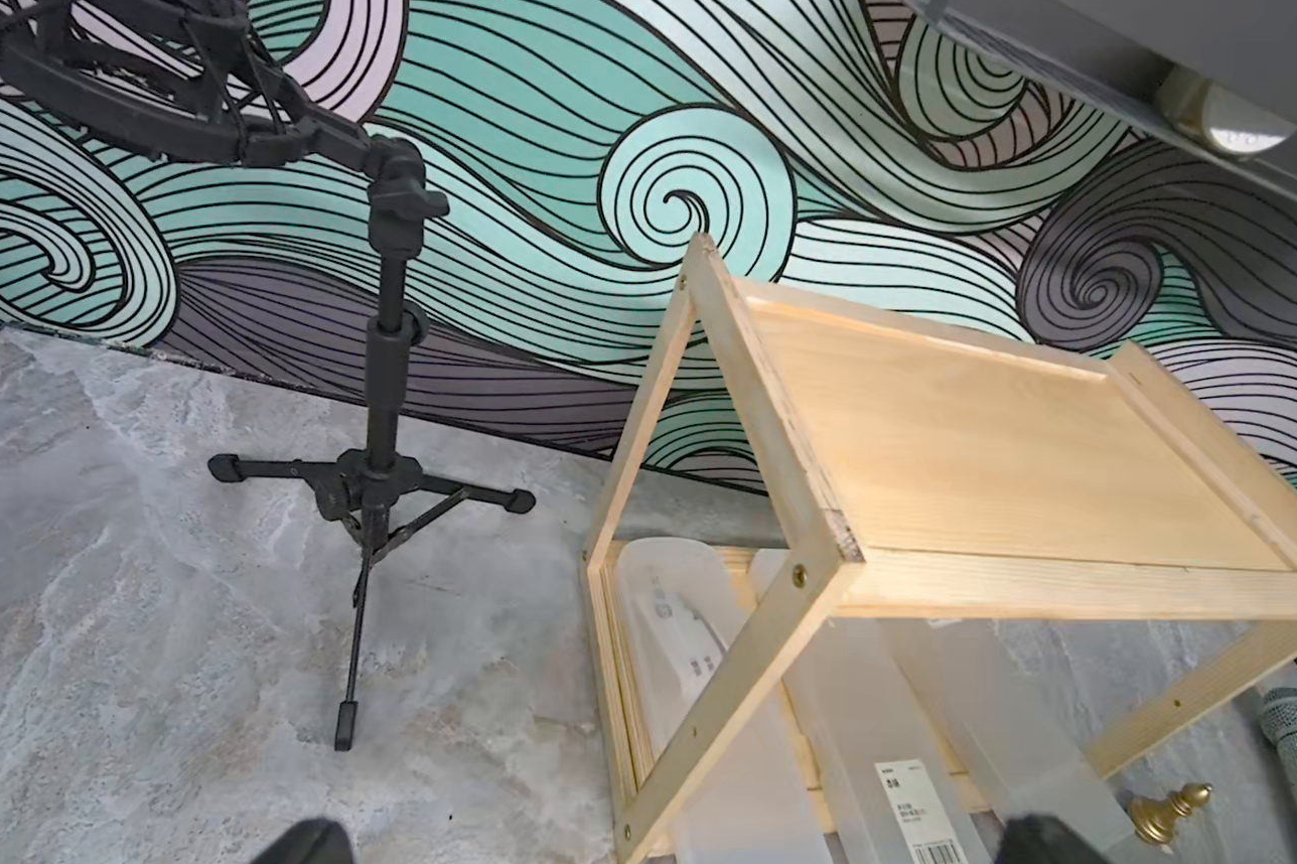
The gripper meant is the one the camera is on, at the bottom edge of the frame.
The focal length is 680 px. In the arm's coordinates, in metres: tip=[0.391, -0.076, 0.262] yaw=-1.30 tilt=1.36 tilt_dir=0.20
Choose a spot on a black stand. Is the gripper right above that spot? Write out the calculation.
Black stand: pixel (369, 477)
Where the gripper would land: below the image
Gap right in the image ≈ -0.110 m
Gap up in the image ≈ 0.226 m
Image right, in the arm's axes = (cos(yaw), sin(yaw)) = (cos(-1.30), sin(-1.30)) = (0.267, -0.964)
Image up, in the arm's axes = (-sin(yaw), cos(yaw)) = (0.964, 0.267)
Move = gap right × image right + gap up × image up = -0.110 × (0.267, -0.964) + 0.226 × (0.964, 0.267) = (0.188, 0.166) m
Goal = tip + move = (0.391, -0.076) + (0.188, 0.166) = (0.579, 0.090) m
Length of the move = √(0.188² + 0.166²) = 0.251 m
Lined up (within 0.02 m)? 0.251 ≥ 0.02, so no
